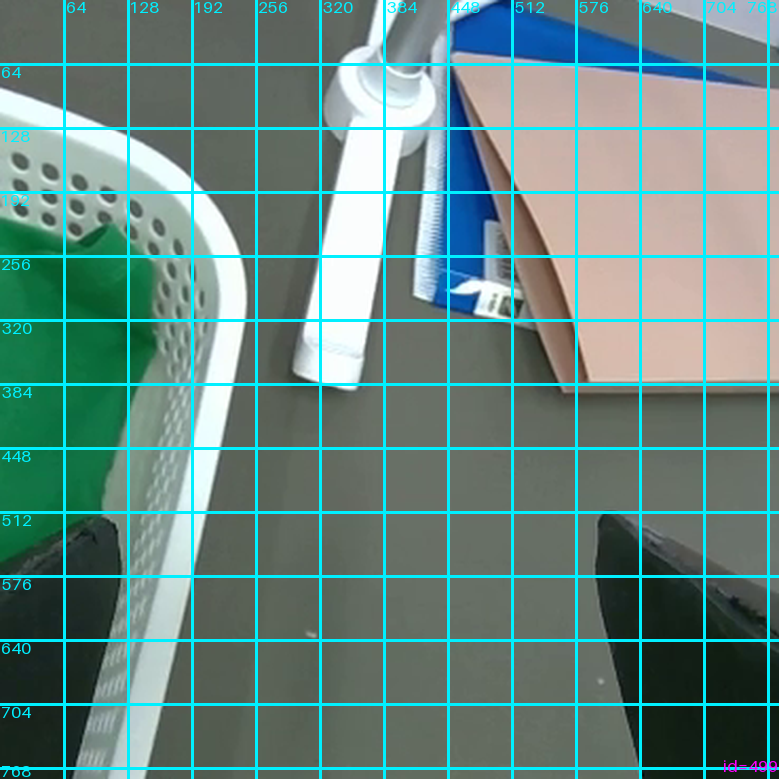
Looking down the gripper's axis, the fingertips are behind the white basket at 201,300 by 15.3cm.
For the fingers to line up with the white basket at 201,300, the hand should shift 5.8cm left.
